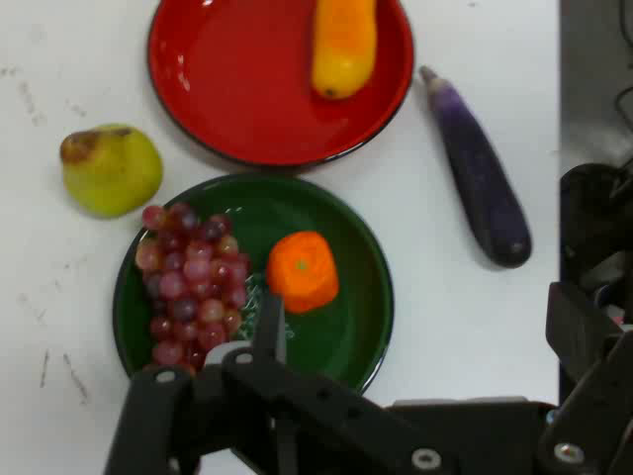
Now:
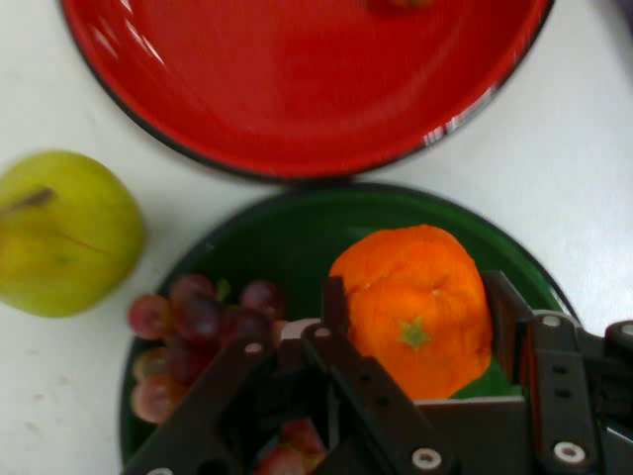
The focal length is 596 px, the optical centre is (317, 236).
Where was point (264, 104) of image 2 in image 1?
[244, 129]
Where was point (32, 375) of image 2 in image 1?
[66, 253]
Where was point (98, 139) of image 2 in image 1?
[144, 130]
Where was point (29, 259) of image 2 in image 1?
[108, 162]
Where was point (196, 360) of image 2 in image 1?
[179, 240]
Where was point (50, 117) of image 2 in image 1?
[119, 113]
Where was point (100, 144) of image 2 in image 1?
[144, 133]
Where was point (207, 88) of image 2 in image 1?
[214, 115]
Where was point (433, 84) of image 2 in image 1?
[336, 137]
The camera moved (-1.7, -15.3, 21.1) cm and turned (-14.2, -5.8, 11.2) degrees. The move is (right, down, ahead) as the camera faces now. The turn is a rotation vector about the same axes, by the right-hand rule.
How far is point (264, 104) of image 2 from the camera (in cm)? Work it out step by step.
Same point in image 1: (244, 129)
Lens distortion: small
With the camera's turn undone = (244, 129) rotated by (14.2, 5.8, -11.2) degrees = (266, -19)
Parallax in y = -19 - 104 = -123 px
Pixels from centre = -19 - 236 = -255 px
Depth = (focal length · move down - pixels from centre · move ahead) / parallax = (596 · (-15.3) - (-255) · 21.1) / (-123) = (-9118.8 - (-5380.5)) / (-123) = -3738.3 / (-123) = 30.4 cm
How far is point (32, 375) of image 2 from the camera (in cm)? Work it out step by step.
Same point in image 1: (66, 253)
Lens distortion: small
With the camera's turn undone = (66, 253) rotated by (14.2, 5.8, -11.2) degrees = (125, 148)
Parallax in y = 148 - 375 = -227 px
Pixels from centre = 148 - 236 = -88 px
Depth = (focal length · move down - pixels from centre · move ahead) / parallax = (596 · (-15.3) - (-88) · 21.1) / (-227) = (-9118.8 - (-1856.8)) / (-227) = -7262 / (-227) = 32.0 cm
